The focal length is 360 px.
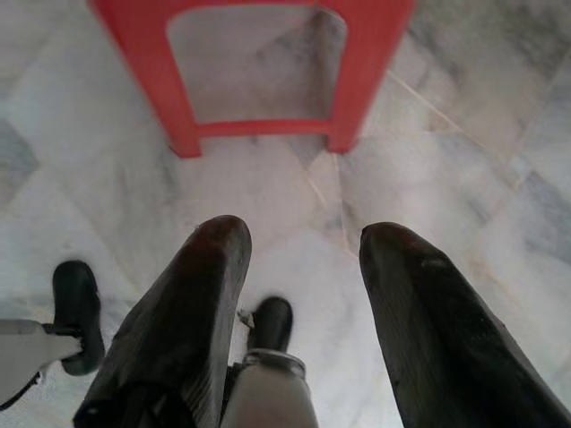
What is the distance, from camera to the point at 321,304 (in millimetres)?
646

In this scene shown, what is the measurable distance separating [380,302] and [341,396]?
2.102 feet

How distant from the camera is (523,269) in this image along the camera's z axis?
0.67 m

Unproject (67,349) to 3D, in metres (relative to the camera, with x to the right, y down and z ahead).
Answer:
(-0.329, 0.205, 0.539)

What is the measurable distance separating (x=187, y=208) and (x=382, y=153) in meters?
0.37

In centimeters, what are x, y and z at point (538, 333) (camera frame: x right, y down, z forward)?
(46.6, 22.1, 66.2)

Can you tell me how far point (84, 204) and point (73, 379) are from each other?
0.31m

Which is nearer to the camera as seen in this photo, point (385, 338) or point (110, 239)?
point (385, 338)

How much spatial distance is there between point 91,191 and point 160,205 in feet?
0.42

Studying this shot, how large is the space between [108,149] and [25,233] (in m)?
0.21

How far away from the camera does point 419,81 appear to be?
2.204 feet

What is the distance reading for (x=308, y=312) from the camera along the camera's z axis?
645 mm

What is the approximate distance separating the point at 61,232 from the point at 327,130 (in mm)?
499

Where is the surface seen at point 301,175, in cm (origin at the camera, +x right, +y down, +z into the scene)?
(2.9, -7.1, 65.5)

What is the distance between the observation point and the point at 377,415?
64.5 cm

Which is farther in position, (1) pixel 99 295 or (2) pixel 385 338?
(1) pixel 99 295

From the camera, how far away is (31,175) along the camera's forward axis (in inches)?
25.17

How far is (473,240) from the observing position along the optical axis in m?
0.66

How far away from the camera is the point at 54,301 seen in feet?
2.07

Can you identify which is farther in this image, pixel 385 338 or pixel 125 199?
pixel 125 199

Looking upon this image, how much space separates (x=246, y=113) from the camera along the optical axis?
0.66m
